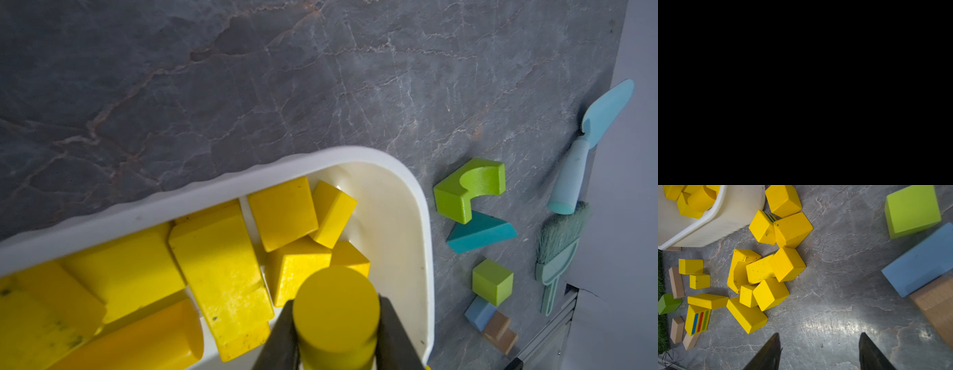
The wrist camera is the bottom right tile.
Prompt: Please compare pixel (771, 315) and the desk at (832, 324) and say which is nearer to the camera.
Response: The desk at (832, 324), by the look of it.

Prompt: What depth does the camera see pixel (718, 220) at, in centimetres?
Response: Somewhere near 17.3 cm.

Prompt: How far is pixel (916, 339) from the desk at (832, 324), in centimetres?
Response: Just about 8.5 cm.

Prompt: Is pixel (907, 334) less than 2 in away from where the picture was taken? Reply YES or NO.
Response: NO

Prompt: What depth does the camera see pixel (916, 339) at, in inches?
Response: Roughly 4.5 in.

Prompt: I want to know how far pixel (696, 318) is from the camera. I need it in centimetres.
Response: I'd say 28.5 cm.

